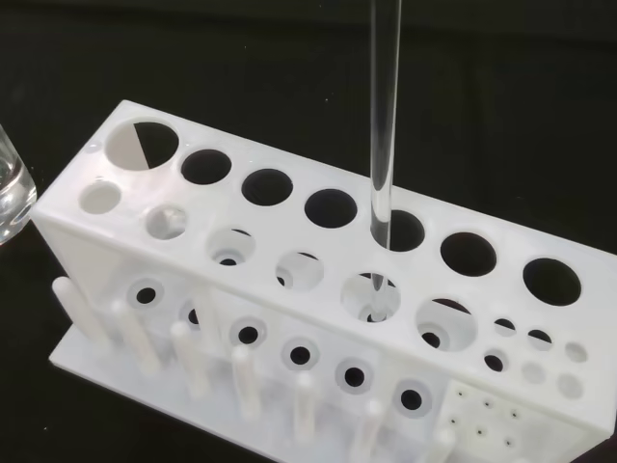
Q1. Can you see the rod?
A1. yep

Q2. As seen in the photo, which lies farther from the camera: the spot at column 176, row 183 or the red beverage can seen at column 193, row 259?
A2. There isn't a red beverage can in this view.

